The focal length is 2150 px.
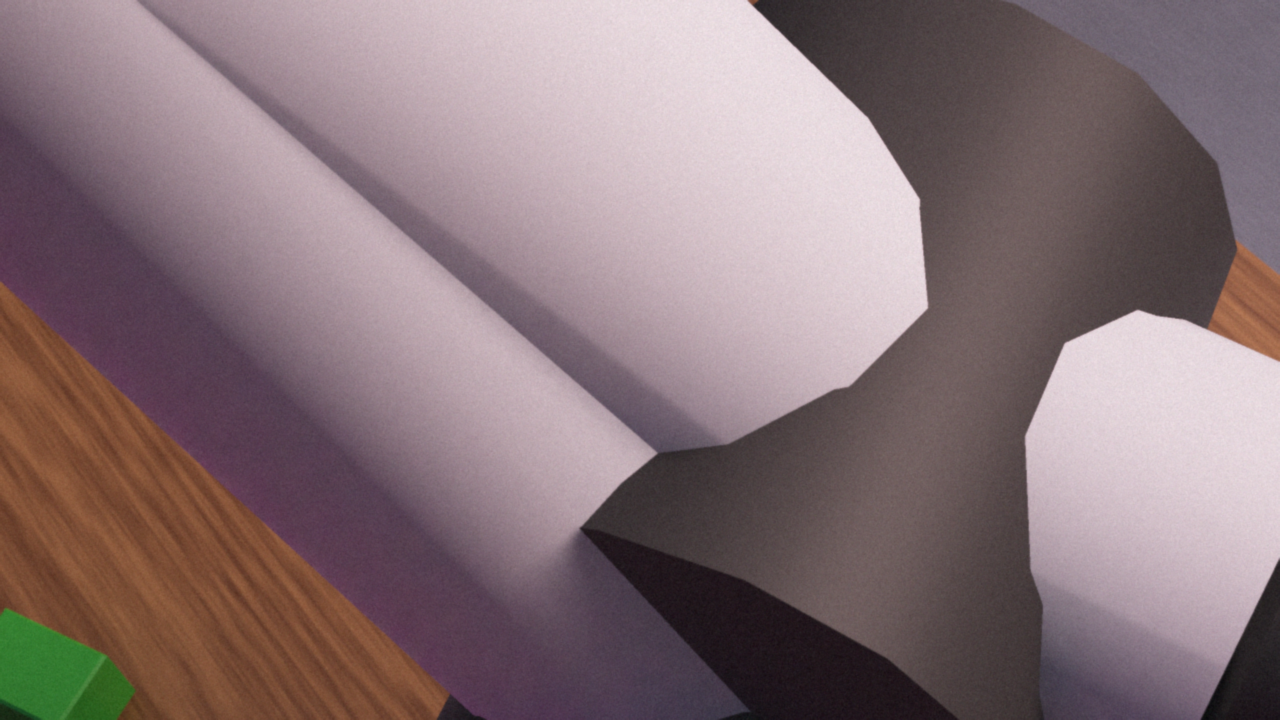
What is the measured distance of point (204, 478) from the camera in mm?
630

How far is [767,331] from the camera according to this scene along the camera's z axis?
0.946 feet

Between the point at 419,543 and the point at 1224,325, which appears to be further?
the point at 1224,325

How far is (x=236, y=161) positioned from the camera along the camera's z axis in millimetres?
248

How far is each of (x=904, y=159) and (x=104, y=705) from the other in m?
0.345

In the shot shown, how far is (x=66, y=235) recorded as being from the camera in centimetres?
25.3

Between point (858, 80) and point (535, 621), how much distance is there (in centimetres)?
9.6

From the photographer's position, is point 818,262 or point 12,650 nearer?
point 818,262

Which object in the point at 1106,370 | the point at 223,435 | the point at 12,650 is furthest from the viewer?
the point at 12,650

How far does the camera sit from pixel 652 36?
271mm

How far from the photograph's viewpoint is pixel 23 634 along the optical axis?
0.582m

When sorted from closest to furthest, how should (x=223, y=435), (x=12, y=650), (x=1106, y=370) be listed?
1. (x=223, y=435)
2. (x=1106, y=370)
3. (x=12, y=650)

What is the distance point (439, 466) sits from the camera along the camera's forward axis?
282mm

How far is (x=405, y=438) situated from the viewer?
0.912 ft

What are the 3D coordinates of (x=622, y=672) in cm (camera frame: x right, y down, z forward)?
(-0.3, 4.5, 31.3)

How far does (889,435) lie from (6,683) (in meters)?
0.352

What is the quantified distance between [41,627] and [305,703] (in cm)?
7.4

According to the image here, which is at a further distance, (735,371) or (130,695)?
(130,695)

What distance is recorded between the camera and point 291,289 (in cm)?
26.0

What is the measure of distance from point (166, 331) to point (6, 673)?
34.2cm

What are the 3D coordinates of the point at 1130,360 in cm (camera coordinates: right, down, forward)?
(7.1, 0.0, 31.3)

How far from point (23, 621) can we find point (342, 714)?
0.090 m

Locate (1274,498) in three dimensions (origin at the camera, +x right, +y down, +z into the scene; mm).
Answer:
(88, 19, 300)
